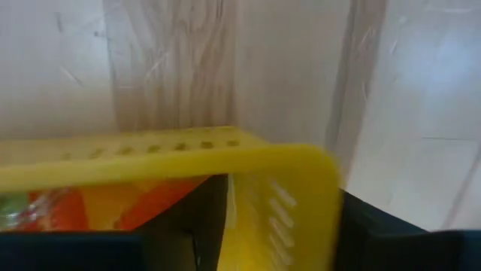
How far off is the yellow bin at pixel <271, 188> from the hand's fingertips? 1.9cm.
